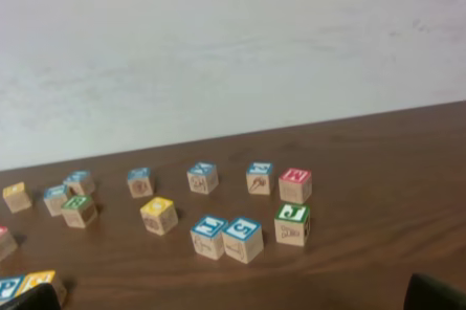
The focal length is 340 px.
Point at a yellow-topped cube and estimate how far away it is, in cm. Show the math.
Pixel: (159, 214)
Endpoints: (154, 198), (165, 232)
Apparent size = √((165 − 154)² + (232 − 198)²) = 36 px
Real size ≈ 4.2 cm
Distance = focal length × real size / apparent size = 340 × 4.2 / 36 = 39.7 cm
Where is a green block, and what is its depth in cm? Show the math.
Pixel: (292, 213)
Endpoints: (277, 210), (308, 215)
Apparent size = √((308 − 277)² + (215 − 210)²) = 31 px
Real size ≈ 3.2 cm
Distance = focal length × real size / apparent size = 340 × 3.2 / 31 = 35.1 cm
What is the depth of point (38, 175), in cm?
60.5
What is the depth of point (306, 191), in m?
0.404
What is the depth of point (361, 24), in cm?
53.9
